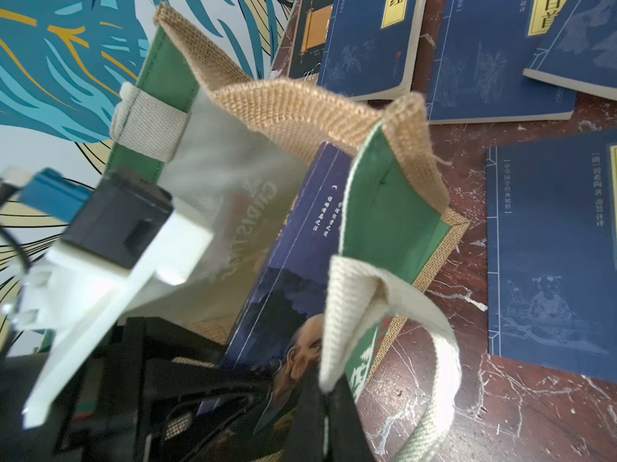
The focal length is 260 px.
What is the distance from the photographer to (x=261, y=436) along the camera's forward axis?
7.35 inches

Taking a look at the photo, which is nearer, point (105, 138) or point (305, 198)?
point (305, 198)

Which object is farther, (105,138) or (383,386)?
(105,138)

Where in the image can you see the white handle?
(446,370)

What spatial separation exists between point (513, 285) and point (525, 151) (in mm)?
117

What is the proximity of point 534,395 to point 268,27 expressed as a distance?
2.098ft

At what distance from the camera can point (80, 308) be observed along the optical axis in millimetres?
112

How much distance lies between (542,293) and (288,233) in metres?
0.22

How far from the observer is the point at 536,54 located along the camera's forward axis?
222mm

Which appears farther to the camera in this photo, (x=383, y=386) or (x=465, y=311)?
(x=383, y=386)

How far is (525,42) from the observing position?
23.9cm

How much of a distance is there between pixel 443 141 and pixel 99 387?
1.084 ft

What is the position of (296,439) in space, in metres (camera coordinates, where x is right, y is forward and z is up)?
(-0.003, 0.064, -0.047)

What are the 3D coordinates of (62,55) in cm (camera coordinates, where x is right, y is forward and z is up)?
(-29.6, 32.9, 19.8)

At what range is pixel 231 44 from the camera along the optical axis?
1.528 feet

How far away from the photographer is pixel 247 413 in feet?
0.58

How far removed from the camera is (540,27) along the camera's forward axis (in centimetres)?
23.3

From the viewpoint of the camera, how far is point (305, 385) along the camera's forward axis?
8.2 cm
